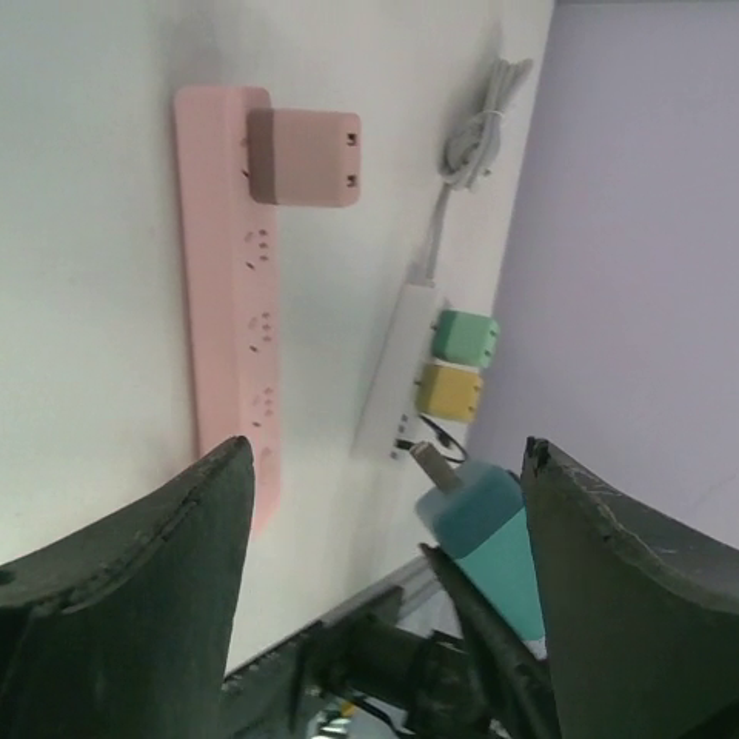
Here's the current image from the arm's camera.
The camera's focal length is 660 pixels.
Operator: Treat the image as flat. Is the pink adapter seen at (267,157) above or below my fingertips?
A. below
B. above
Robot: B
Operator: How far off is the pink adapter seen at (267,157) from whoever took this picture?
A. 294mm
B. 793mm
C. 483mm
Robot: A
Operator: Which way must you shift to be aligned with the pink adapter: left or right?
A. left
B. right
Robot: A
